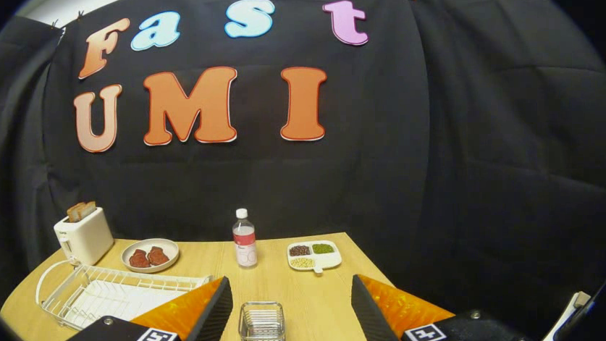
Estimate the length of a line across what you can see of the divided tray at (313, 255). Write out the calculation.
Physical span ~ 15.8 cm
Edge pixels: (287, 257), (342, 257)
Span in pixels = 342 - 287 = 55 px
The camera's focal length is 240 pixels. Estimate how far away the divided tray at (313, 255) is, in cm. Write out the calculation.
Depth = focal length * physical span / span in pixels = 240 * 15.8 / 55 = 68.9 cm
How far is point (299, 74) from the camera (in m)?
0.730
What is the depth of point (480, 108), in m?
0.560
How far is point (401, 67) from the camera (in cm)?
72.4
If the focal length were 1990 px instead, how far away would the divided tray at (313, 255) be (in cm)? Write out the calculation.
Depth = focal length * physical span / span in pixels = 1990 * 15.8 / 55 = 571.7 cm
